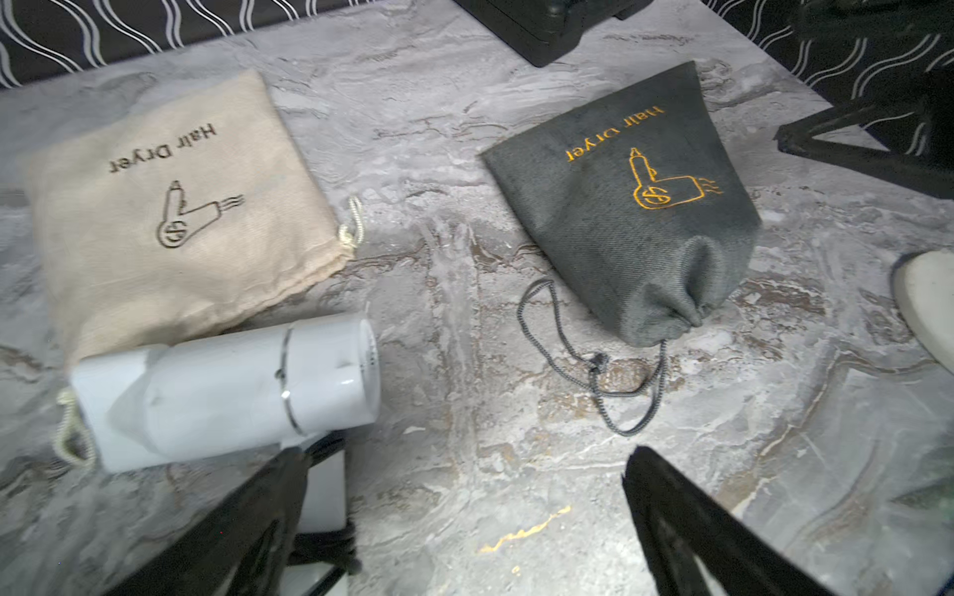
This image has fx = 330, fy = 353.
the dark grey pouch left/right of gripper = right
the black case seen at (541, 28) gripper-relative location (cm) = 7.9 right, then 15.5 up, then 38.0 forward
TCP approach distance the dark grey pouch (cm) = 19.7
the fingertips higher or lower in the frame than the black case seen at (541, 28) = lower
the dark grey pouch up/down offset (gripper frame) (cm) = 3.5 up
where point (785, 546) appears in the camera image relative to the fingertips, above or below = below
